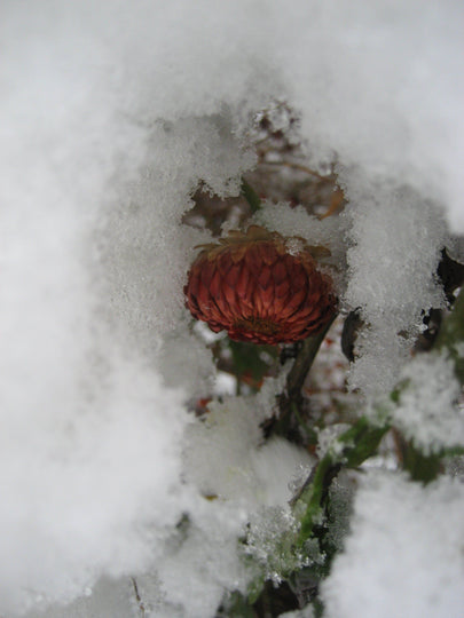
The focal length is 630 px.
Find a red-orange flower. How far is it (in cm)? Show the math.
Position in the image: (260, 287)
Endpoints: (188, 275), (335, 301)
Size in the image = √((335 - 188)² + (301 - 275)²) = 149 px
Real size ≈ 3.7 cm
Distance = focal length · real size / size in the image = 630 · 3.7 / 149 = 15.6 cm
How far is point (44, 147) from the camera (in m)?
0.140
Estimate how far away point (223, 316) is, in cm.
16.2
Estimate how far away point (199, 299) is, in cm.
16.0
